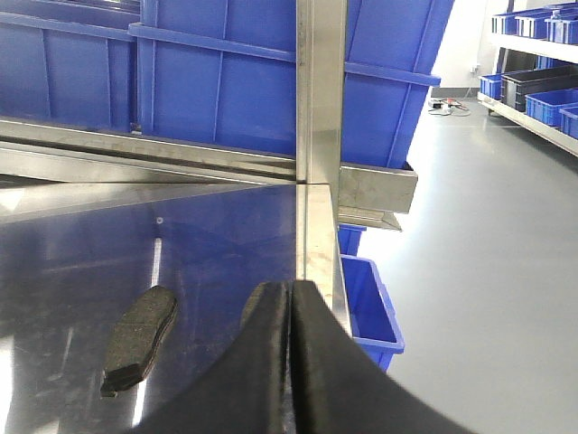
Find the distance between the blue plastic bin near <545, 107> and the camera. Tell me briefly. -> Depth: 322 centimetres.
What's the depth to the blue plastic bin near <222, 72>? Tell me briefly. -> The blue plastic bin near <222, 72> sits about 69 centimetres away.
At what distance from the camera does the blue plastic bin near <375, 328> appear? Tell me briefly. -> It's 113 centimetres away.
